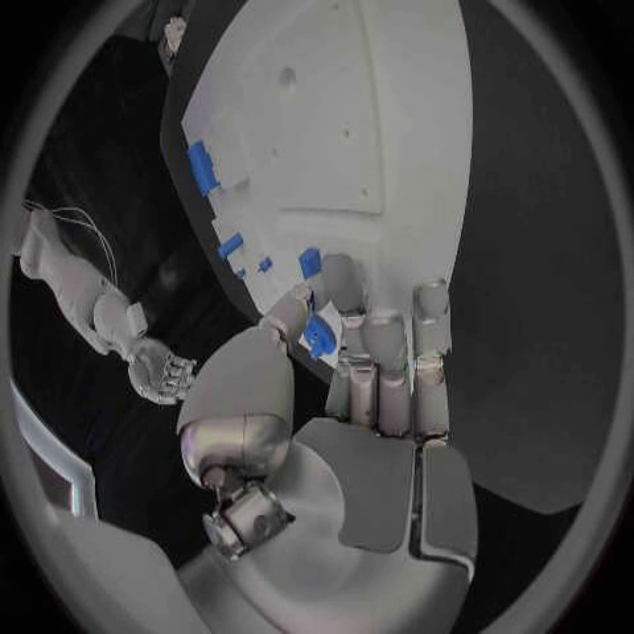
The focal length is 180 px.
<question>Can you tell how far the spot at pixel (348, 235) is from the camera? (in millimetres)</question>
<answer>Close to 127mm.</answer>
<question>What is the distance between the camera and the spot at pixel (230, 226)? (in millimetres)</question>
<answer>Its depth is about 244mm.</answer>
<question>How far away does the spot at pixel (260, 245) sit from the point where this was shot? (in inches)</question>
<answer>Estimated at 9.0in.</answer>
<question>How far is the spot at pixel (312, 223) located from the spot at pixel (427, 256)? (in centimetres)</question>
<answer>9.5cm</answer>
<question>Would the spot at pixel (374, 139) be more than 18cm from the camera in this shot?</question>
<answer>No</answer>
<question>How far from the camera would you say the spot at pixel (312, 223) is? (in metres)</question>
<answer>That's 0.149m.</answer>
